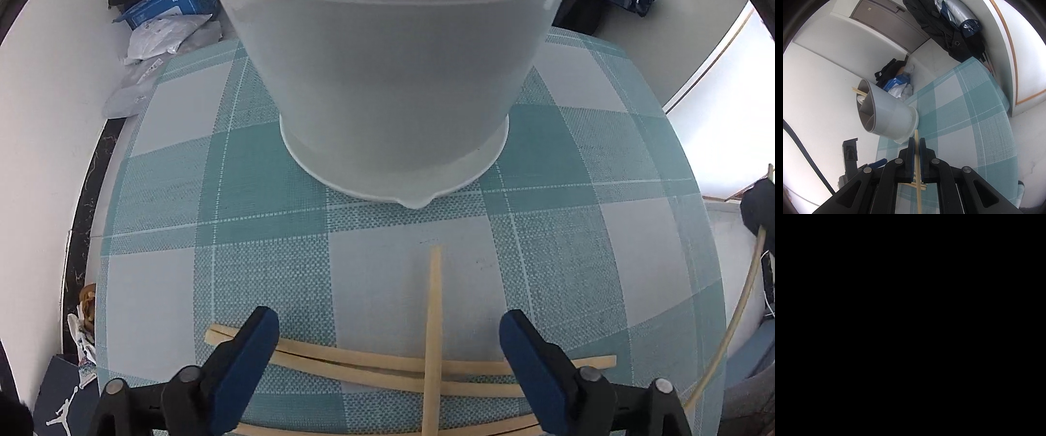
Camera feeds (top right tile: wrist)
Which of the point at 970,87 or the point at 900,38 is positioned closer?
the point at 970,87

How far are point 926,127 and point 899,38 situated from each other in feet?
8.212

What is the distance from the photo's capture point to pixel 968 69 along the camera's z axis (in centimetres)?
20.2

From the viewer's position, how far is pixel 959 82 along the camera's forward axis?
21.1cm

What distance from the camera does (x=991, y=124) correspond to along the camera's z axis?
0.126 metres

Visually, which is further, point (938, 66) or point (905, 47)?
point (905, 47)

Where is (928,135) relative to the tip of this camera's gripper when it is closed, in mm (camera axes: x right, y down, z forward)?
(23, 11, 93)

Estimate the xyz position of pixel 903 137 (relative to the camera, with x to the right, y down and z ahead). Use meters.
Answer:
(-0.034, 0.058, 0.250)

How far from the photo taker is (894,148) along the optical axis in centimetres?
30.5

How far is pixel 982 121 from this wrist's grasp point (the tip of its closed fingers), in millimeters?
108

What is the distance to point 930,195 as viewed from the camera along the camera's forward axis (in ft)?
0.475

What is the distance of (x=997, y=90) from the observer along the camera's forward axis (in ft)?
0.447

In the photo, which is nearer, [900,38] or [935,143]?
[935,143]

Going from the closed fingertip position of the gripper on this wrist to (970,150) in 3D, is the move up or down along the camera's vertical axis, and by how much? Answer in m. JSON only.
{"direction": "down", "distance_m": 0.021}

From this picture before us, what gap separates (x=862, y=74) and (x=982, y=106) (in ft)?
5.053

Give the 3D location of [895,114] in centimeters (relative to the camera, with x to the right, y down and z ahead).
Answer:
(-4.9, 0.1, 22.3)

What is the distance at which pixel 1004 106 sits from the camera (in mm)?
117

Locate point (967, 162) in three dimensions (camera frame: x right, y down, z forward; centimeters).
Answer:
(7.8, 7.6, 13.2)

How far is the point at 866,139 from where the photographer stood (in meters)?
1.037

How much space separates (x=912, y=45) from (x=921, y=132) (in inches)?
98.64

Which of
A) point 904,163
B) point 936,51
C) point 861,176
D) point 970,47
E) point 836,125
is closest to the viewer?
point 861,176

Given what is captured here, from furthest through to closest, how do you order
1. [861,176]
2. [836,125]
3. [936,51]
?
[936,51] → [836,125] → [861,176]

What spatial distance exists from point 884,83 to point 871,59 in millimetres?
679

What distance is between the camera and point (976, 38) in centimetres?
23.5

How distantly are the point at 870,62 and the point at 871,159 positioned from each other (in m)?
1.465

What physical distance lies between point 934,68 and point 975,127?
1.172m

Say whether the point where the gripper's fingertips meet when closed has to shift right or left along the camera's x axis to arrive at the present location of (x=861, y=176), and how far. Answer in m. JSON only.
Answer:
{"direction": "left", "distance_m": 0.041}
